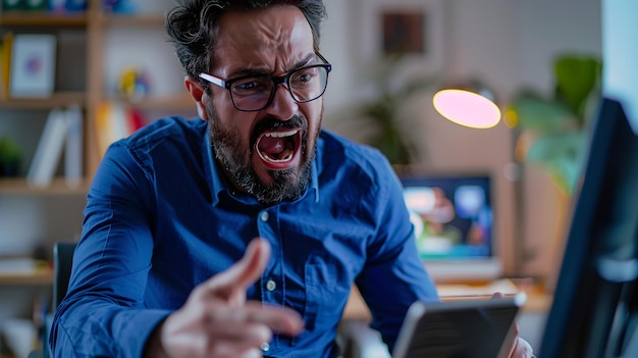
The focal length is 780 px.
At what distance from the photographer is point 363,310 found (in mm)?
3443

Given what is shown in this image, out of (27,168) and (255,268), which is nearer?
(255,268)

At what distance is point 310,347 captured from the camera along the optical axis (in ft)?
4.75

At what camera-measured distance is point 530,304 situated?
3.48 meters

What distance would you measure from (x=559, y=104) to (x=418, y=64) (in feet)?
2.57

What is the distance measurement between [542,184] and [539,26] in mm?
847

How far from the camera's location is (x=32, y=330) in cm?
373

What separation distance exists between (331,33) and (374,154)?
8.50ft

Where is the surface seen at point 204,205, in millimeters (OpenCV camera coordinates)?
(-212, 49, 1435)

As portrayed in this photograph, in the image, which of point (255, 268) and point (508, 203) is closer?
point (255, 268)

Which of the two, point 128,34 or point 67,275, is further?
point 128,34

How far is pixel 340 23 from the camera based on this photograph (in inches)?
162

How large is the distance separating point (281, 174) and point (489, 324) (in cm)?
53

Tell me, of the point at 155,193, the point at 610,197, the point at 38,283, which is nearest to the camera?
the point at 610,197

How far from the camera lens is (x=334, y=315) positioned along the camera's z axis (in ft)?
4.87

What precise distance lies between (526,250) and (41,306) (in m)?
2.47

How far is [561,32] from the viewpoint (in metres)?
4.15

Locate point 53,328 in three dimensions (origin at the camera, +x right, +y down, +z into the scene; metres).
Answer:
(-0.39, 0.22, 1.15)

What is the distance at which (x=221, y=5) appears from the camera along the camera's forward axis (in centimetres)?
136

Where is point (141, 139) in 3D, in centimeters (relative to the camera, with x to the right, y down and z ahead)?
(-34, -8, 147)

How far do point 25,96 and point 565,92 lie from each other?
2.59m

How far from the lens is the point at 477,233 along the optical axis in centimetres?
383

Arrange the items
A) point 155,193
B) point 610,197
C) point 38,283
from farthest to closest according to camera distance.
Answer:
point 38,283
point 155,193
point 610,197
